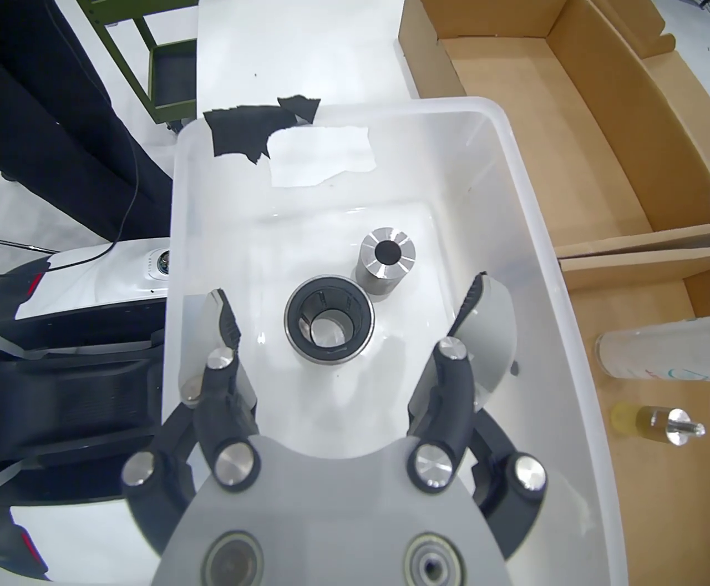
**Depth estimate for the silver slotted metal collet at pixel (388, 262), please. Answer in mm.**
183 mm

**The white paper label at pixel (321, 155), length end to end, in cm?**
7.1 cm

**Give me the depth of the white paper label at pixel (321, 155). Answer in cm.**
18.2 cm

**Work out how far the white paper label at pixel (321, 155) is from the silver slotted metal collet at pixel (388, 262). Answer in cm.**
8.7 cm

